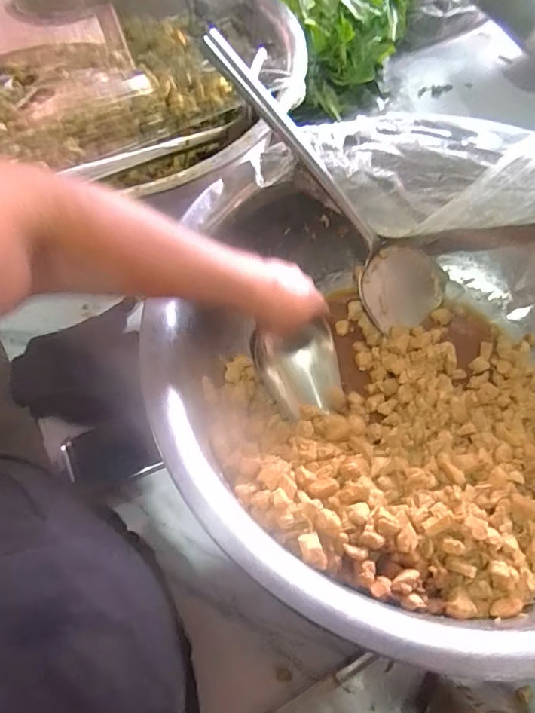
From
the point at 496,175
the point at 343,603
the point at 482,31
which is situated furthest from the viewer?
the point at 482,31

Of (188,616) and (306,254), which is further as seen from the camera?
(306,254)

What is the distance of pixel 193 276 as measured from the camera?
375mm

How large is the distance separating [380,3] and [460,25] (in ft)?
1.041

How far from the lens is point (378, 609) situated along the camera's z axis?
13.81 inches

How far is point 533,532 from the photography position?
0.435 meters

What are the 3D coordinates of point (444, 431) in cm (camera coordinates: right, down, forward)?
(18.9, 8.0, 52.0)

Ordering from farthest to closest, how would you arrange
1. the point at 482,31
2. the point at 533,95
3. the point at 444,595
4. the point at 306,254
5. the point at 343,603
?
1. the point at 482,31
2. the point at 533,95
3. the point at 306,254
4. the point at 444,595
5. the point at 343,603

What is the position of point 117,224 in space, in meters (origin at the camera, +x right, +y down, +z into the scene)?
(-0.094, -0.082, 0.318)

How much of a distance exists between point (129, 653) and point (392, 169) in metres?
0.526

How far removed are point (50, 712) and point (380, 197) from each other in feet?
1.816

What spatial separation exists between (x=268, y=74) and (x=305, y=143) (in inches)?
6.63

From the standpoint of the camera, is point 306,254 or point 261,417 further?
point 306,254

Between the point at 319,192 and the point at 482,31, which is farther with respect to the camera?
the point at 482,31

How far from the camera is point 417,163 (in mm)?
568

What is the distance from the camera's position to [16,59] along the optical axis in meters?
0.804

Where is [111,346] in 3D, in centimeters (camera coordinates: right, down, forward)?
(-19.8, -1.2, 64.1)

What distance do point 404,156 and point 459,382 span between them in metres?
0.274

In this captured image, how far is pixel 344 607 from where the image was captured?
34.4 centimetres

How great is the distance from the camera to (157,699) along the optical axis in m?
0.291

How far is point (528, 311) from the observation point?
629 millimetres

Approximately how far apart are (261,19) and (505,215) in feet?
1.499

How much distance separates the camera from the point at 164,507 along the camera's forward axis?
1.765 feet
